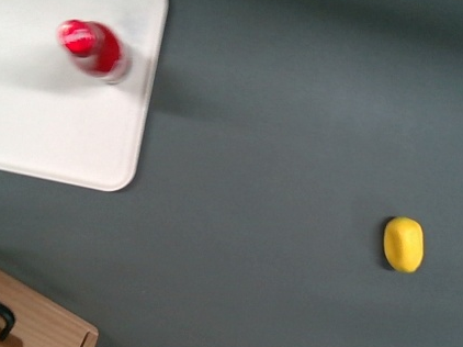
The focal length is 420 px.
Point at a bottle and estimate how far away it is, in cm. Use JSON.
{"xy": [96, 49], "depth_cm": 36.8}
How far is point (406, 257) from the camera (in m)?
0.590
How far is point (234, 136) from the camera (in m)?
0.560
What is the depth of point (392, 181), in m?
0.606
